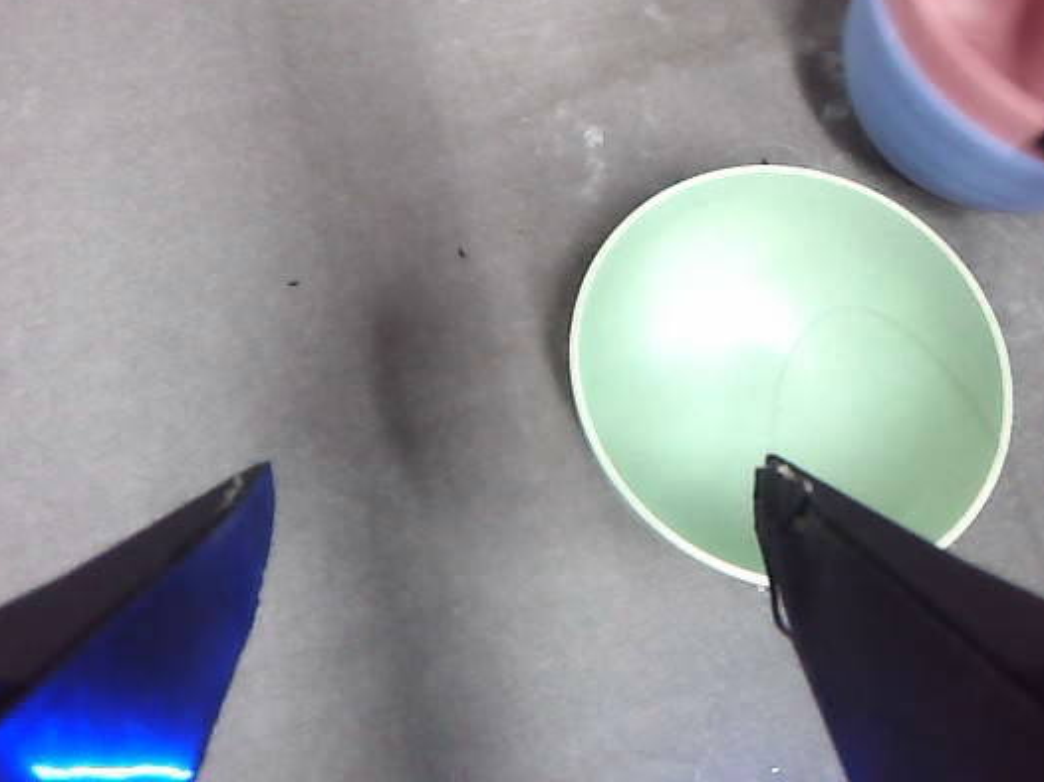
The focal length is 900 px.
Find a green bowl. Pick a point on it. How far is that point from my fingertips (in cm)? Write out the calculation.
Where the fingertips would meet: at (524, 523), depth ≈ 12.3 cm
Green bowl: at (790, 368), depth ≈ 37.0 cm
Forward = object depth − fingertip depth = 37.0 − 12.3 = 24.7 cm
Right of the fingertips ≈ 11.1 cm
Down from the fingertips ≈ -0.5 cm
Distance = √(forward² + right² + down²) = √(24.7² + 11.1² + (-0.5)²) = 27.1 cm
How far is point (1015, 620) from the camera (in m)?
0.07
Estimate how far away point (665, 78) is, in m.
0.44
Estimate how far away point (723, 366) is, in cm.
37.2
